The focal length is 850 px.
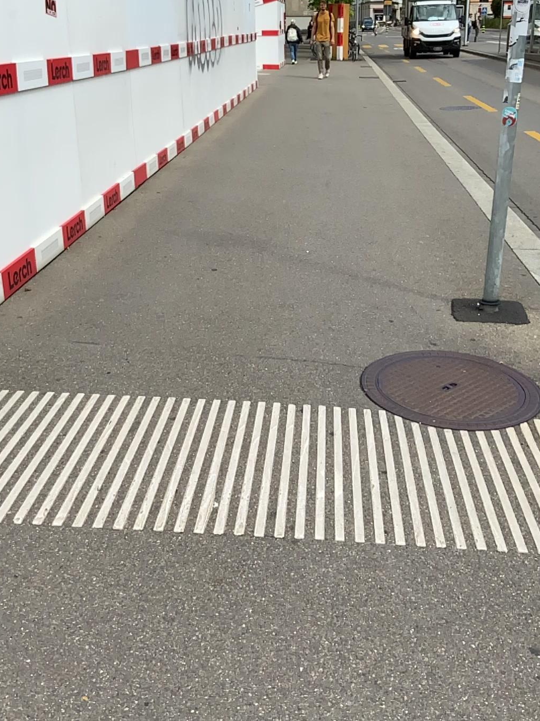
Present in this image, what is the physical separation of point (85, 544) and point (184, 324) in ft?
5.87

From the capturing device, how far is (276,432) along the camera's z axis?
10.5 feet

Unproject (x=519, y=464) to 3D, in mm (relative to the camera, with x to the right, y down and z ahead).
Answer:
(884, 368, 3004)

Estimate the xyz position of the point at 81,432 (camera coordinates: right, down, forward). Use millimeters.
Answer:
(-687, 262, 3151)

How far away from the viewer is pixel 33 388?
3.50 metres

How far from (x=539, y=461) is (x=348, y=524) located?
0.83 m

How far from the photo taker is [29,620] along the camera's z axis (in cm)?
222

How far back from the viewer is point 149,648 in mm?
2126

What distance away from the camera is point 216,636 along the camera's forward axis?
217 centimetres

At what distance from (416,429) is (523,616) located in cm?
109

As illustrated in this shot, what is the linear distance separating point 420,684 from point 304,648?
292 mm

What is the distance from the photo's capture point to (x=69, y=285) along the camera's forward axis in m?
4.67

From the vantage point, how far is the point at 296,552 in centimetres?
251

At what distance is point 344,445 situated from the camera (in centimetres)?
312

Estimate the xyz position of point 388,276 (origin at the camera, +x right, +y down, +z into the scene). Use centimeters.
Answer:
(68, -48, 483)

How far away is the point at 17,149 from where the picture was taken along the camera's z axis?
14.9 ft
